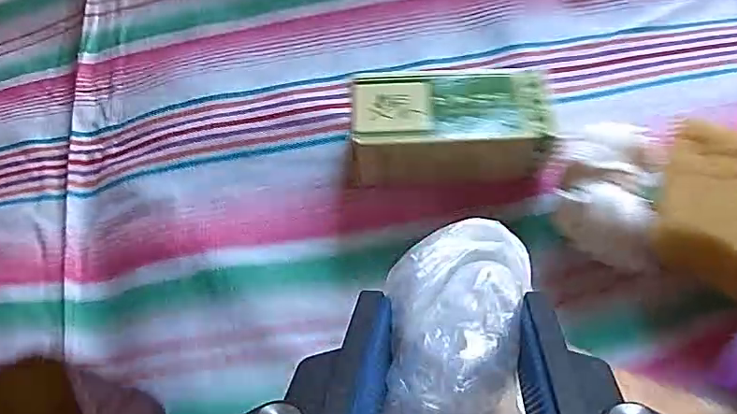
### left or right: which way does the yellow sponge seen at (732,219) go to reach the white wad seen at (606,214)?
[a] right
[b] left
[b]

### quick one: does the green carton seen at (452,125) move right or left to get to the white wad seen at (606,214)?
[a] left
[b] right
[b]

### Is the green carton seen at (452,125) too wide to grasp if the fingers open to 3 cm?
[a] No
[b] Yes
[b]

